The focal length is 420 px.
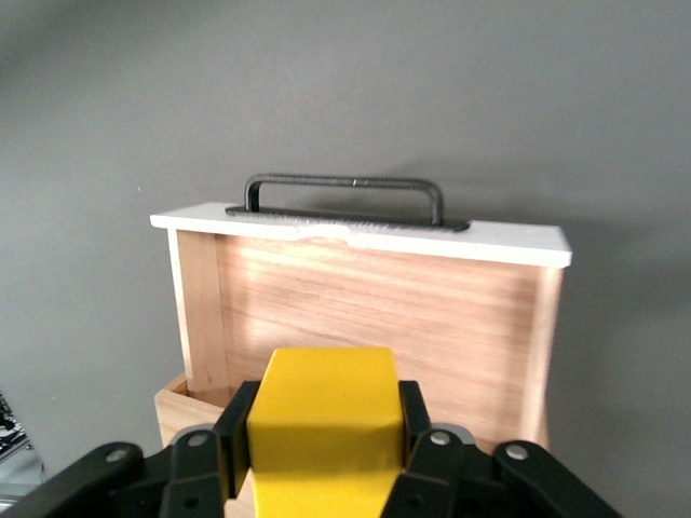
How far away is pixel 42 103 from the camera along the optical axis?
57.9 cm

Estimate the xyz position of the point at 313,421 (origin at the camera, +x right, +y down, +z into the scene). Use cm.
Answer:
(-1.0, 4.9, 12.6)

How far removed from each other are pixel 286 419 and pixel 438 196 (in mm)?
238

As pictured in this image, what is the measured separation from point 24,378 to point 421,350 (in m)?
0.869

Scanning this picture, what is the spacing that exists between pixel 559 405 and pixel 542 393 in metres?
0.142

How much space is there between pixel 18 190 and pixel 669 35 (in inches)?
33.37

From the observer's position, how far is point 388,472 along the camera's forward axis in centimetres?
12.8

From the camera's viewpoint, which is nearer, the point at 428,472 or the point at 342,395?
the point at 428,472

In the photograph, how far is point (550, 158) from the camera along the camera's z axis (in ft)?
1.260

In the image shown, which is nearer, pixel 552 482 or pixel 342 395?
pixel 552 482

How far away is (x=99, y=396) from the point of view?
0.770 meters

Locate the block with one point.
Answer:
[322,426]

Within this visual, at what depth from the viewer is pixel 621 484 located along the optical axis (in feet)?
1.526

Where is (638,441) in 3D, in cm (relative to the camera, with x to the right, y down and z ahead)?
(31.1, 19.4, 44.3)

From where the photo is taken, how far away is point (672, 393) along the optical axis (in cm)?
41.5

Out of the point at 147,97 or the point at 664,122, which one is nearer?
the point at 664,122

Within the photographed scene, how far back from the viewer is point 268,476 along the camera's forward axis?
13.0cm

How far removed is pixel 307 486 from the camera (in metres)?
0.130
